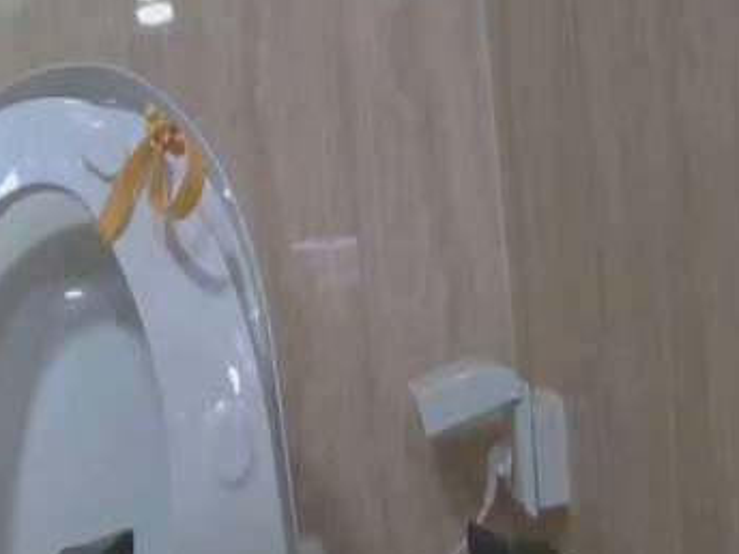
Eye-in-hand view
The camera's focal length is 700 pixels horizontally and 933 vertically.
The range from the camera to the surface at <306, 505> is 86.0 centimeters.
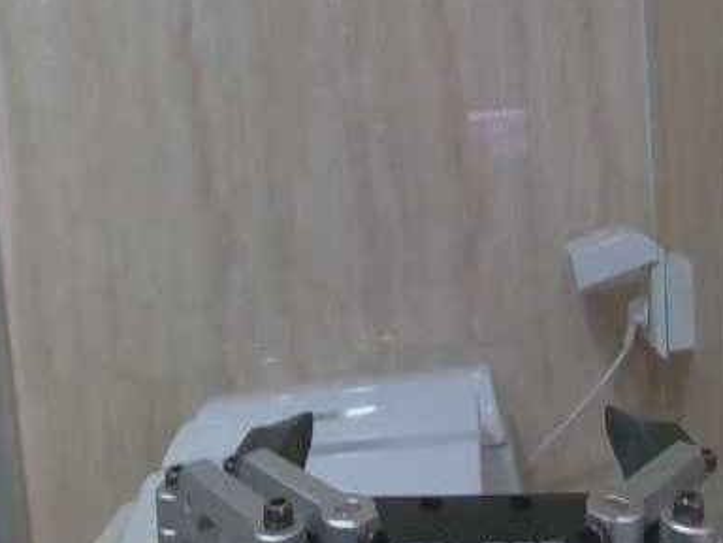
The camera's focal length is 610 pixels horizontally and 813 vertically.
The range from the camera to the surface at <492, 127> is 92.0 centimeters.
